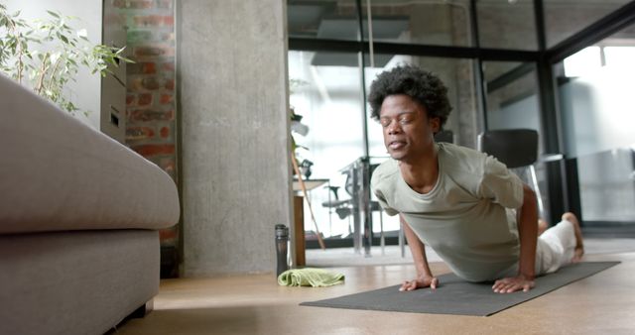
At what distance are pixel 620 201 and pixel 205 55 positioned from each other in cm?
523

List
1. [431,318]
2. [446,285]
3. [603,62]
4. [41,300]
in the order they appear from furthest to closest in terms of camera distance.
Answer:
[603,62], [446,285], [431,318], [41,300]

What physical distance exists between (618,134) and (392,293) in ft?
17.6

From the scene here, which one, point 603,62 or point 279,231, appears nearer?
point 279,231

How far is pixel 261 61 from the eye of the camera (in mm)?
3266

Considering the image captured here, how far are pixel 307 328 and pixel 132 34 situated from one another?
2.49 m

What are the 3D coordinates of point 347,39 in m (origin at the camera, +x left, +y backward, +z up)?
(-0.38, -6.61, 1.60)

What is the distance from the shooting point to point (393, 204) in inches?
79.5

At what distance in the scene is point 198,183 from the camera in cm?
308

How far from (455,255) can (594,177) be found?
17.3 ft

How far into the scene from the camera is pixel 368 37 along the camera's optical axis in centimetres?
668

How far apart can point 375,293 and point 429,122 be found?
2.17 feet

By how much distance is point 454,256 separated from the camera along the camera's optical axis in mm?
2117

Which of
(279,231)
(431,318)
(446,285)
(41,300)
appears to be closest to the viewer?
(41,300)

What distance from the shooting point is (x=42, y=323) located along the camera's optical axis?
30.5 inches

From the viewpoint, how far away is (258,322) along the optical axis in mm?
1435

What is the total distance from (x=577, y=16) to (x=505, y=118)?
158 centimetres

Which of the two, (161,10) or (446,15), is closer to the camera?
(161,10)

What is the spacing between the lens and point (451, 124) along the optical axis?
705 centimetres

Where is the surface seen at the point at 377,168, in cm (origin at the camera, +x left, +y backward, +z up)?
(-24, -211, -1)

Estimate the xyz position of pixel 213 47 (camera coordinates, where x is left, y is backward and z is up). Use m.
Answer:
(0.63, -3.23, 0.74)

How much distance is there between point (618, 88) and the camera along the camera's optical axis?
6227 mm

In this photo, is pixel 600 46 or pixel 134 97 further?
pixel 600 46
